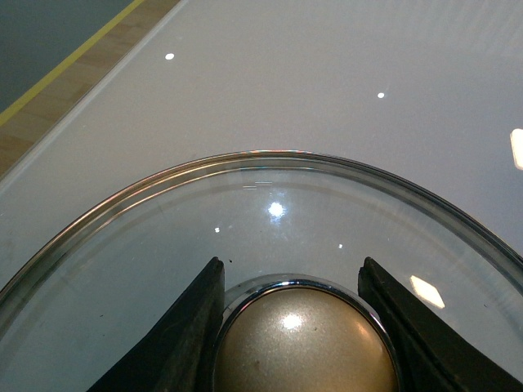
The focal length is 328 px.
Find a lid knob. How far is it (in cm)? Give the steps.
Position in the image: (307, 343)
Endpoints: (223, 339), (381, 339)
Span in the image = 381 − 223 = 158 px
Actual span ≈ 3.6 cm
Depth = focal length × actual span ÷ span in the image = 328 × 3.6 ÷ 158 = 7.5 cm
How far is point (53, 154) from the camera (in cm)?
20.4
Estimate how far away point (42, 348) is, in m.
0.138
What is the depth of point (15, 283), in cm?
13.9
